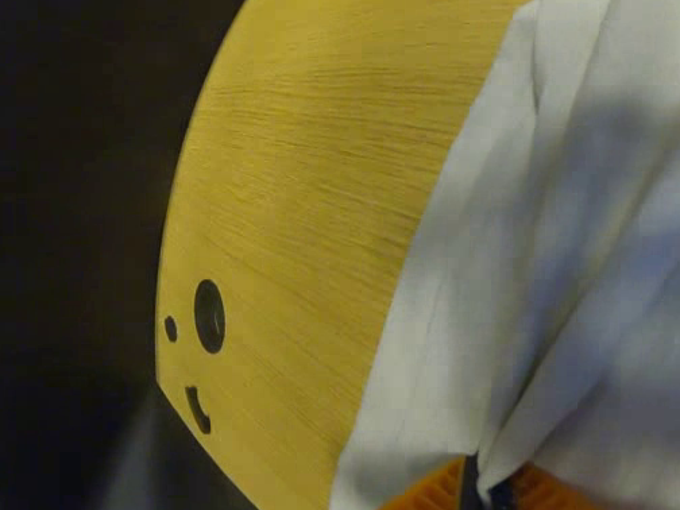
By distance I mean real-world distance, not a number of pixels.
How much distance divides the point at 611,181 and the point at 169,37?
1.213 ft

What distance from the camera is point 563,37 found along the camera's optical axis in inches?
4.23

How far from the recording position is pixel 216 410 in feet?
0.978

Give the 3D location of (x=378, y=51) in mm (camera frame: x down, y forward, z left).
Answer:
(-106, 181, -10)

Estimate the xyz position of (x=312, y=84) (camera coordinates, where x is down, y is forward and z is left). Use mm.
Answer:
(-103, 219, 21)

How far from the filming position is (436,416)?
5.56 inches

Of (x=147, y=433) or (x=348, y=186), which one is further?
(x=147, y=433)

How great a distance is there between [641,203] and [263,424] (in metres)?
0.239

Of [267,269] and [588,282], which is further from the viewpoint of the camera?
[267,269]

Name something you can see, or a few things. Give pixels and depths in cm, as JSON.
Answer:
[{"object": "wooden table", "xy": [328, 119], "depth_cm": 20.3}]

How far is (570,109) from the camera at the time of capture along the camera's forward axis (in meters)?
0.105

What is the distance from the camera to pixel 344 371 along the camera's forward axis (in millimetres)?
185

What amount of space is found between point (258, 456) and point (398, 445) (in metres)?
0.140

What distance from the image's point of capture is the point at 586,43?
0.102 metres

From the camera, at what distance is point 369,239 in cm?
17.5

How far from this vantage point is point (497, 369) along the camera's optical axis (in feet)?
0.400

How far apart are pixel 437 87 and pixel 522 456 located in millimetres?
151

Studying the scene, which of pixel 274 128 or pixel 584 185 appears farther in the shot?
pixel 274 128
